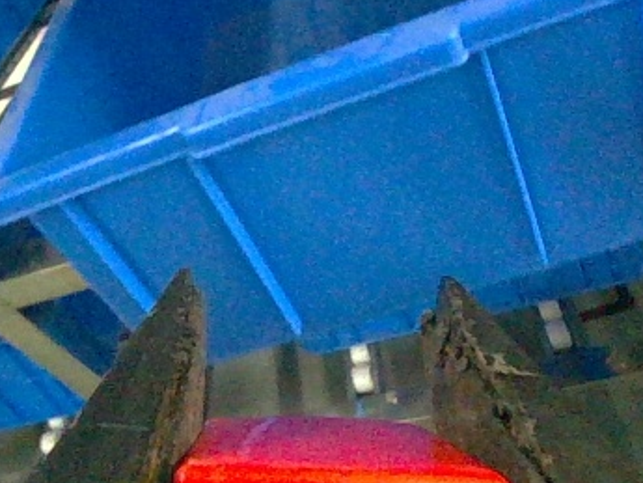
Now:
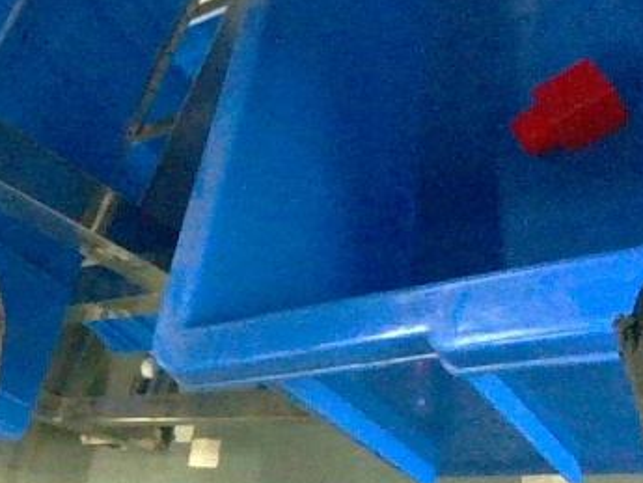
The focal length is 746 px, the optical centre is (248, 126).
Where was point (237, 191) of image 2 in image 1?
[42, 113]
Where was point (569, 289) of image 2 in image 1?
[265, 85]
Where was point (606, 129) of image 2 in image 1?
hidden
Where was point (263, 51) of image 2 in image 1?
[68, 33]
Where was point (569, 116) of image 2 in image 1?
hidden
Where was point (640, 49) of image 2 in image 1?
hidden
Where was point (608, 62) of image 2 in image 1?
hidden
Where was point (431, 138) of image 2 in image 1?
hidden
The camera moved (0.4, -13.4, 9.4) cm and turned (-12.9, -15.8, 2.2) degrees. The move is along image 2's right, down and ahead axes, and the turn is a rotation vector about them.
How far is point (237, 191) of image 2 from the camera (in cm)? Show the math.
In image 1: (42, 113)
Lens distortion: small
With the camera's turn undone = (42, 113) rotated by (12.9, 15.8, -2.2) degrees = (247, -52)
Disparity in y = -52 - 191 = -243 px
Pixels from centre = -52 - 126 = -178 px
Depth = (focal length × move down - pixels from centre × move ahead) / disparity = (746 × (-13.4) - (-178) × 9.4) / (-243) = (-9996.4 - (-1673.2)) / (-243) = -8323.2 / (-243) = 34.3 cm
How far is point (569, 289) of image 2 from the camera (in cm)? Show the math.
In image 1: (265, 85)
Lens distortion: small
With the camera's turn undone = (265, 85) rotated by (12.9, 15.8, -2.2) degrees = (478, -101)
Disparity in y = -101 - 289 = -390 px
Pixels from centre = -101 - 126 = -227 px
Depth = (focal length × move down - pixels from centre × move ahead) / disparity = (746 × (-13.4) - (-227) × 9.4) / (-390) = (-9996.4 - (-2133.8)) / (-390) = -7862.6 / (-390) = 20.2 cm
